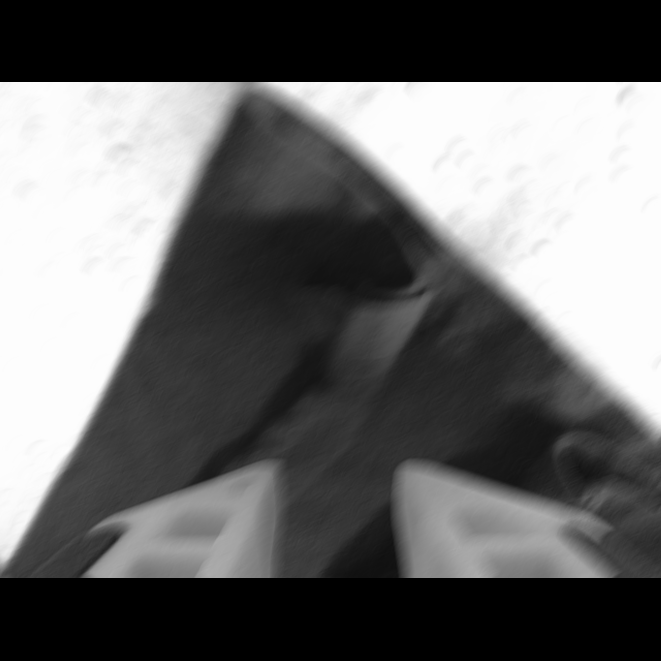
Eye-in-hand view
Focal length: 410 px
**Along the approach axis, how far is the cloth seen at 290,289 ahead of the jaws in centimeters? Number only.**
5.1

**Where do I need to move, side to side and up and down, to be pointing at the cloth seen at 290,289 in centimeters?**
1.5 left / 2.9 up

